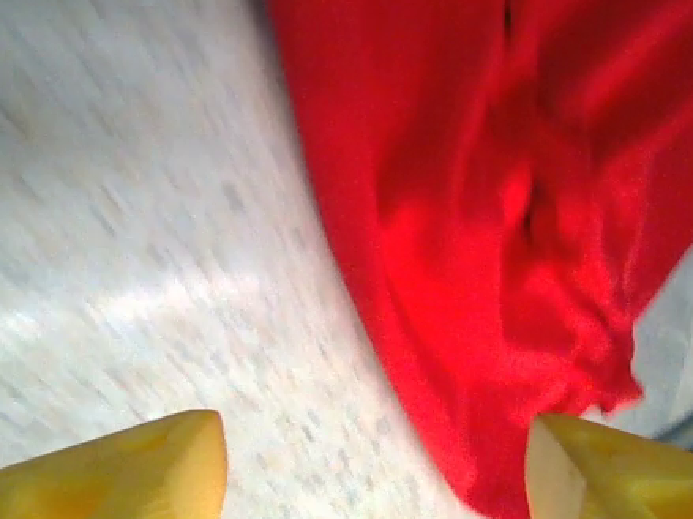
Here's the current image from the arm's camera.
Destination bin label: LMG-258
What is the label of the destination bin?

The destination bin label is LMG-258.

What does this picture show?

A crumpled bright red cloth lies on a pale speckled surface, with two yellow gripper fingers at the bottom edge of the view.

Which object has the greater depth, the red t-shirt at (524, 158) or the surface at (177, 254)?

My answer is the red t-shirt at (524, 158).

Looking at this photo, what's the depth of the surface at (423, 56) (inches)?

I'd estimate 6.2 inches.

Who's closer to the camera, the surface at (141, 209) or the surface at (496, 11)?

The surface at (141, 209) is nearer.

